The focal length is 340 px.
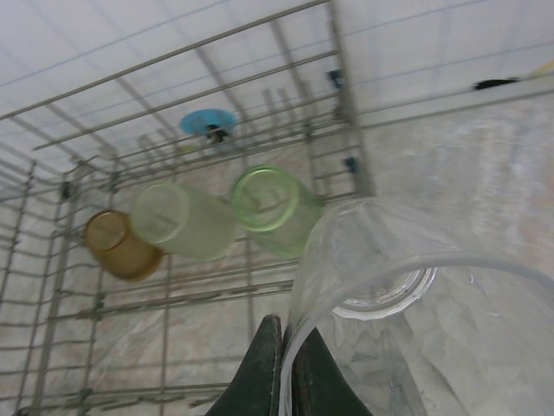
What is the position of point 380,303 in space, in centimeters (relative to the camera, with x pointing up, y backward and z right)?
(-4.2, -14.7, 4.4)

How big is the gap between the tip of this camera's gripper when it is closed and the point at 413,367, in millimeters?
81

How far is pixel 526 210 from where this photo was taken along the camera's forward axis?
1.149ft

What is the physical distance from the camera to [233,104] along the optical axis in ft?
1.55

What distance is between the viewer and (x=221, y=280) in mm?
434

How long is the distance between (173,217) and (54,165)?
445mm

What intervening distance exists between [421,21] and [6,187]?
0.78 m

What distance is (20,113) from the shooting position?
483 millimetres

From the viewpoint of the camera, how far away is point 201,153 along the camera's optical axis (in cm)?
52.6

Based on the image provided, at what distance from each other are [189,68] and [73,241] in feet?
1.12

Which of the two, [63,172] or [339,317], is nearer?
[339,317]

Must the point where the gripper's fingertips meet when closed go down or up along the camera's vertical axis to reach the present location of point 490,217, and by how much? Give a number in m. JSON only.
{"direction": "up", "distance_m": 0.026}

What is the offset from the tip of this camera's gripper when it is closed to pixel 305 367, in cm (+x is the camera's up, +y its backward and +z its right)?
(0.4, 2.9, 0.3)

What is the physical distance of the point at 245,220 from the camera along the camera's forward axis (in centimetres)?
30.2

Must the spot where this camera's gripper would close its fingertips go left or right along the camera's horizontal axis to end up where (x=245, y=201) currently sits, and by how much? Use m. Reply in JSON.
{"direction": "left", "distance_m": 0.034}

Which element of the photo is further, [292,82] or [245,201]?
[292,82]

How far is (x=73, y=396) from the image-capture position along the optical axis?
437 mm

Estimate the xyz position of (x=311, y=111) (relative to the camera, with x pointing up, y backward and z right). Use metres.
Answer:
(0.131, -0.456, 0.042)

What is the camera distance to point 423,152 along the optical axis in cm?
41.1

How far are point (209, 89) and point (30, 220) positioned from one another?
424 mm

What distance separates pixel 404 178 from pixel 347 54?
162 mm

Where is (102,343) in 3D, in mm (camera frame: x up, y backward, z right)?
(-183, -455, -241)

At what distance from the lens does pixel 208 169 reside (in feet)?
1.68

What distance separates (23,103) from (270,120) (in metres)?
0.34

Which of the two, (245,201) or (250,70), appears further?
(250,70)

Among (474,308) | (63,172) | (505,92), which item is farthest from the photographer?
(63,172)

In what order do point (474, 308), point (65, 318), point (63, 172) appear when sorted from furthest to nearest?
point (63, 172), point (65, 318), point (474, 308)
